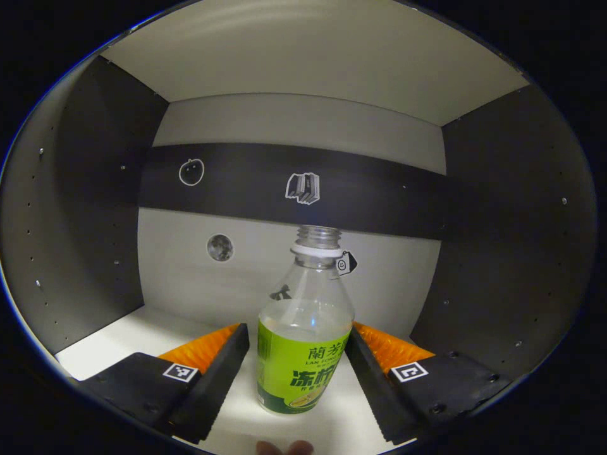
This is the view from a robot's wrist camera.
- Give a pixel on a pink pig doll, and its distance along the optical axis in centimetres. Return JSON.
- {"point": null, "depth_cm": null}
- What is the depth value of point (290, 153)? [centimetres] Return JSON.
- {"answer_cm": 23.5}
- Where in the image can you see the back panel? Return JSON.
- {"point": [296, 183]}
